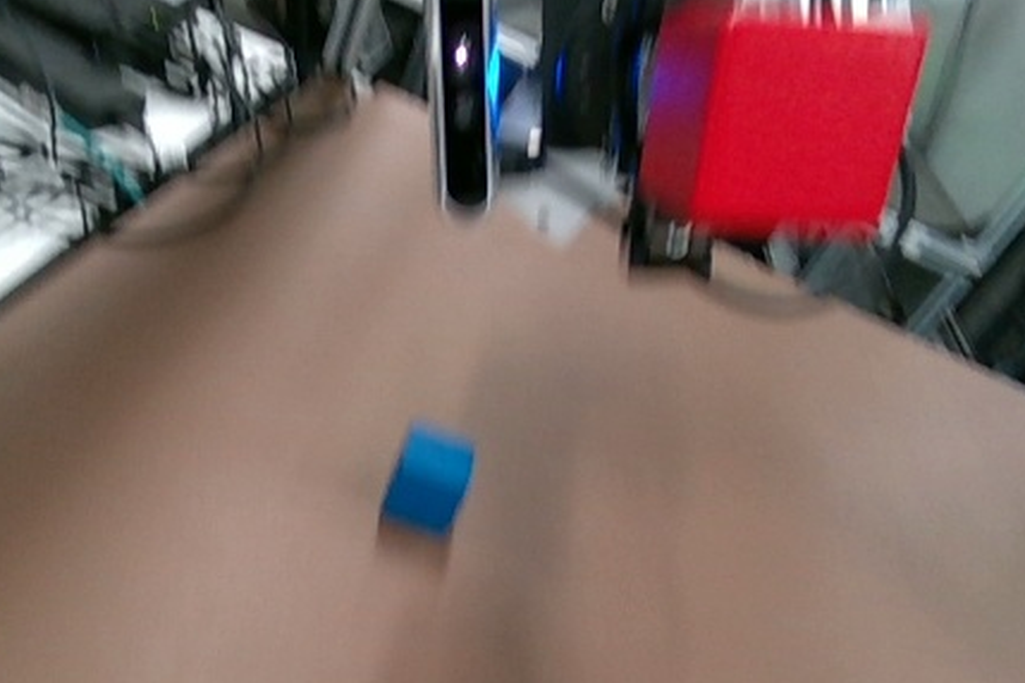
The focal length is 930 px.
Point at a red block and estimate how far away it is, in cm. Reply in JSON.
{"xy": [780, 108], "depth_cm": 22.9}
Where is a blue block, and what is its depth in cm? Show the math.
Position in the image: (436, 466)
Edges: (413, 527), (448, 433)
Span in the image = sqrt((448 - 413)**2 + (527 - 433)**2) = 100 px
Real span ~ 7.0 cm
Distance from the camera = focal length * real span / span in the image = 930 * 7.0 / 100 = 65.1 cm
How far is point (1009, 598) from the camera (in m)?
0.878
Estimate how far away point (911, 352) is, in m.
1.282
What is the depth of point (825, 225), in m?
0.242
